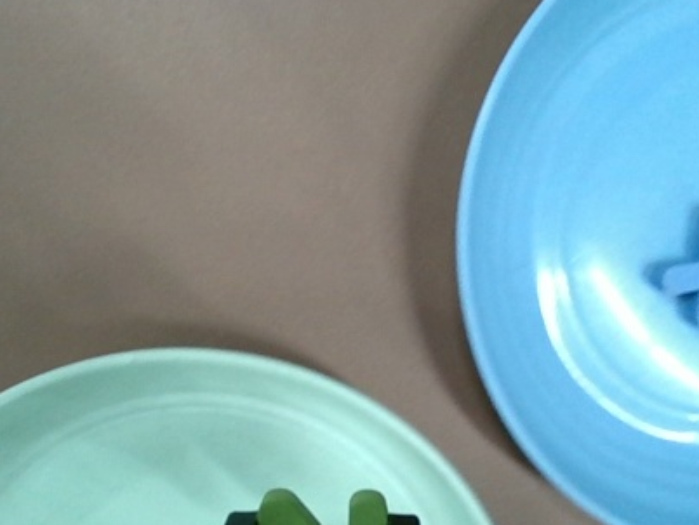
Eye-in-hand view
**Give me the depth of point (630, 169).
[A] 42 millimeters [B] 210 millimeters [C] 72 millimeters [D] 123 millimeters**
[B] 210 millimeters

**Depth reading at point (266, 138)?
[A] 110 millimeters [B] 206 millimeters**
[B] 206 millimeters

**Report the depth value at point (372, 365).
[A] 211 millimeters [B] 120 millimeters [C] 69 millimeters [D] 369 millimeters**
[A] 211 millimeters

